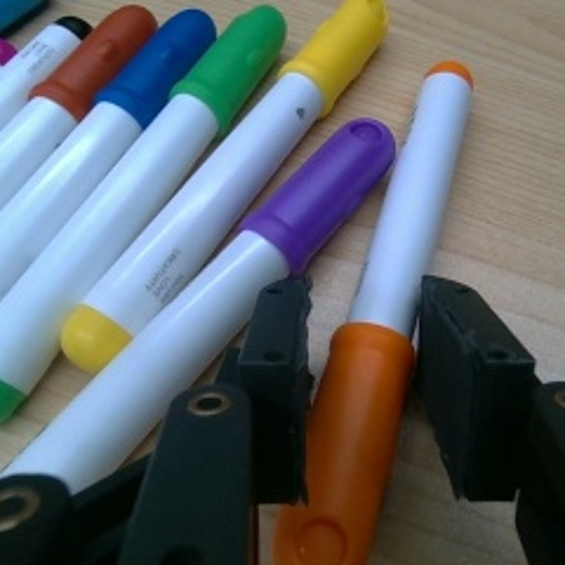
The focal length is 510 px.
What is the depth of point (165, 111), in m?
0.127
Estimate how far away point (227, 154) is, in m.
0.121
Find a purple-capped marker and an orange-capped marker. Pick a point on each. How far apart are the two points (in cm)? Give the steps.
Purple-capped marker: pixel (95, 431), depth: about 9.1 cm
Orange-capped marker: pixel (323, 533), depth: about 7.2 cm
Offset in the image plane: about 4.2 cm
Depth offset = 9.1 - 7.2 = 1.9 cm
Total distance = sqrt(offset in the image plane^2 + depth offset^2) = sqrt(4.2^2 + 1.9^2) = 4.6 cm
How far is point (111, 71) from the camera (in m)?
0.135
